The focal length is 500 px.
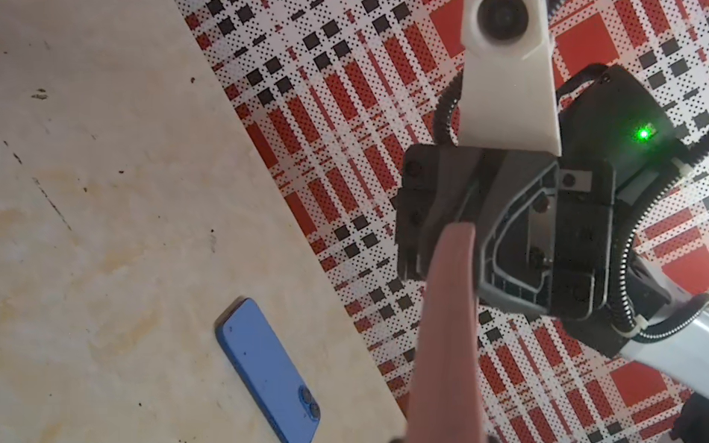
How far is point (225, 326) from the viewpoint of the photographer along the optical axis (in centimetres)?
50.0

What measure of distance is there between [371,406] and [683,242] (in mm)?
502

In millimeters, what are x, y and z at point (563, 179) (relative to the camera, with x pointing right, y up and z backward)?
(97, 18, -221)

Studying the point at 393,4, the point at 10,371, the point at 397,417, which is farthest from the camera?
the point at 397,417

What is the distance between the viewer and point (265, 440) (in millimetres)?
493

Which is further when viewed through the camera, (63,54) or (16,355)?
(63,54)

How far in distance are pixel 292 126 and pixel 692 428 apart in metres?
0.613

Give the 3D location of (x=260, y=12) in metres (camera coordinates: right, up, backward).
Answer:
(-0.130, 0.286, -0.746)

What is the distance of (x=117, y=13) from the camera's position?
58.0 centimetres

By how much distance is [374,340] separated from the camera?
83.6 cm

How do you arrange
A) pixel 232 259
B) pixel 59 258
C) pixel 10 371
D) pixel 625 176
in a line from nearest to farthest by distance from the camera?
pixel 625 176
pixel 10 371
pixel 59 258
pixel 232 259

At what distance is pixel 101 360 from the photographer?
0.389m

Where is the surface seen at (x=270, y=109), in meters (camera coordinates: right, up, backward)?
(-0.119, 0.160, -0.779)

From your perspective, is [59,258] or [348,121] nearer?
[59,258]

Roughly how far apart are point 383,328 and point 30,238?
541mm

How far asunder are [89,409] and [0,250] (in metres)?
0.109

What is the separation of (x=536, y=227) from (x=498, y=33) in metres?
0.080

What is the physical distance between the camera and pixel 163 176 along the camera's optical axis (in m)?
0.528

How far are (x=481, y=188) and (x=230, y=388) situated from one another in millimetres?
354

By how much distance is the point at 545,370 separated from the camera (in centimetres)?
78.8

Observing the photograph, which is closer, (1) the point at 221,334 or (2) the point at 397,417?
(1) the point at 221,334

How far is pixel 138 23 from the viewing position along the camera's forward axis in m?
0.608

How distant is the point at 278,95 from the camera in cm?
77.1
